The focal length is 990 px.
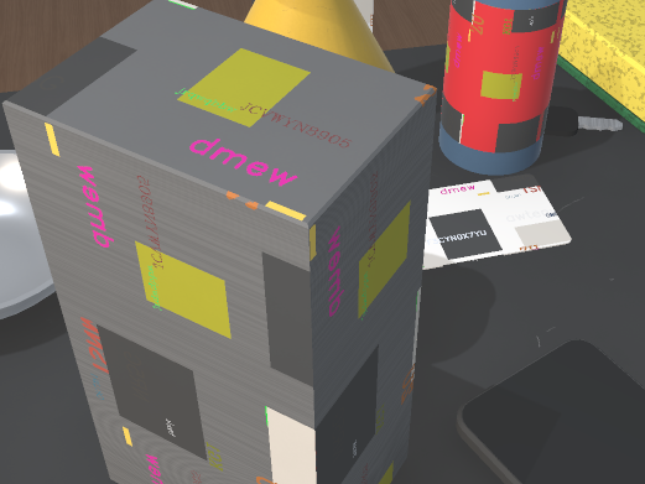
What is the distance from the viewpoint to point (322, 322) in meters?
0.254

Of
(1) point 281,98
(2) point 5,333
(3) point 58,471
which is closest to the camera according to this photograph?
(1) point 281,98

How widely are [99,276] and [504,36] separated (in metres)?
0.245

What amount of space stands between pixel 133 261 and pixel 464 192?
259 mm

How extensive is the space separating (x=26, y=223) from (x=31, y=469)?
13.8cm

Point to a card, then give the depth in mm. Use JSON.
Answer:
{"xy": [489, 220], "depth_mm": 485}

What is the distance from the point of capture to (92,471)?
38.5 centimetres

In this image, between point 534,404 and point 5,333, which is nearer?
point 534,404

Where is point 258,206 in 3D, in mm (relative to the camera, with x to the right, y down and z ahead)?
(-15, -8, 231)

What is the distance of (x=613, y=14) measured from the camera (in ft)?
1.838

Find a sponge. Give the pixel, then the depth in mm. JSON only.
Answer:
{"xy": [643, 57], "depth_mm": 527}

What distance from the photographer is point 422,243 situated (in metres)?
0.304

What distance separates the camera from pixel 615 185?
19.88 inches

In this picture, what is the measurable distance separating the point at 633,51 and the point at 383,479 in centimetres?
29.5

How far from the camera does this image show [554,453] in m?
0.376

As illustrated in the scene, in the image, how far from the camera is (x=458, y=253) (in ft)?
1.536

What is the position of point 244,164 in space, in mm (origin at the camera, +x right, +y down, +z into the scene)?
(-19, -19, 242)

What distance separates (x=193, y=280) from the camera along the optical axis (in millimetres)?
265
